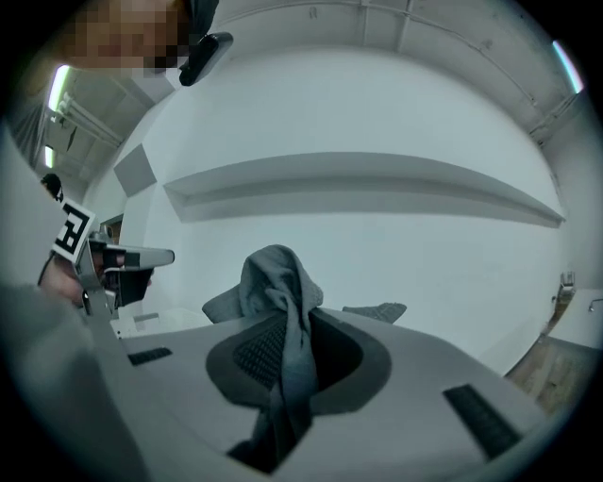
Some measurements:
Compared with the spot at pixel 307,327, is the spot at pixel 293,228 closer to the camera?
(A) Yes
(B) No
(B) No
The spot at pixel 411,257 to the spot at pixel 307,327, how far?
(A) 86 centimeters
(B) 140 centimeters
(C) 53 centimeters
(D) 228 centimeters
(C) 53 centimeters
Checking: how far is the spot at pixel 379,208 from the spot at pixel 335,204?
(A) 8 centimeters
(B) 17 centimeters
(B) 17 centimeters
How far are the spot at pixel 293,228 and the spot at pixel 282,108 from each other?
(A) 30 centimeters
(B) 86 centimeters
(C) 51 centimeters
(C) 51 centimeters
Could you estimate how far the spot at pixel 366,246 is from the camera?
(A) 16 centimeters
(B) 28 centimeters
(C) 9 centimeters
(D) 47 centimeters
(D) 47 centimeters
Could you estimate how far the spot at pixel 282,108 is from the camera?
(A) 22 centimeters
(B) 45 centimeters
(B) 45 centimeters
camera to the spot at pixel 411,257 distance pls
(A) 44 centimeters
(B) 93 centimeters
(A) 44 centimeters
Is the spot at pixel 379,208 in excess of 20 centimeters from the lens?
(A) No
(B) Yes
(B) Yes
